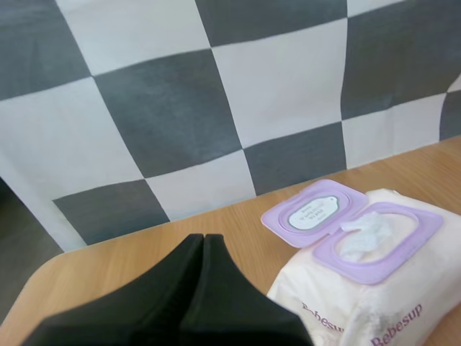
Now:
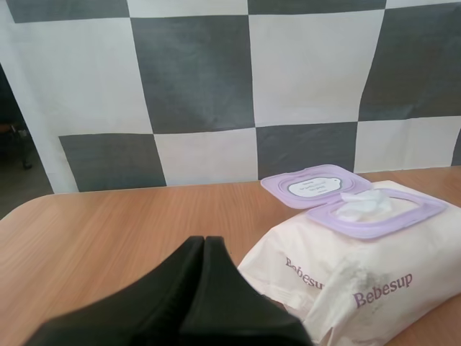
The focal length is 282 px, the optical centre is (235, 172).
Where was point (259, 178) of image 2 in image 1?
[257, 194]
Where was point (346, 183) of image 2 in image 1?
[343, 201]
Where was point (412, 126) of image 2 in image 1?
[395, 114]
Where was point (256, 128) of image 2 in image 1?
[244, 149]
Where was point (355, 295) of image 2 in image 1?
[372, 340]
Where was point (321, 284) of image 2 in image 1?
[340, 328]
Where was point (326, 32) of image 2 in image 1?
[293, 48]
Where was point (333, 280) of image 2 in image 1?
[350, 327]
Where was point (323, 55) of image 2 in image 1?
[294, 70]
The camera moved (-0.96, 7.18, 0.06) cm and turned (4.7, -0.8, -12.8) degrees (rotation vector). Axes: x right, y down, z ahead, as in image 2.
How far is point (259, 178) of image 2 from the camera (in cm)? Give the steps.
In image 1: (257, 194)
Lens distortion: small
Without the rotation = (257, 194) rotated by (-4.7, 0.8, 12.8) degrees = (253, 222)
Disparity in y = 222 − 178 = 44 px
Pixels from centre = 222 − 172 = 50 px
Depth = (focal length × move down − pixels from centre × move ahead) / disparity = (282 × 7.18 − 50 × 0.06) / 44 = (2024.76 − 3) / 44 = 2021.76 / 44 = 45.9 cm
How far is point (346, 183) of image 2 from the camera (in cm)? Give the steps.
In image 1: (343, 201)
Lens distortion: small
Without the rotation = (343, 201) rotated by (-4.7, 0.8, 12.8) degrees = (337, 249)
Disparity in y = 249 − 183 = 66 px
Pixels from centre = 249 − 172 = 77 px
Depth = (focal length × move down − pixels from centre × move ahead) / disparity = (282 × 7.18 − 77 × 0.06) / 66 = (2024.76 − 4.62) / 66 = 2020.14 / 66 = 30.6 cm
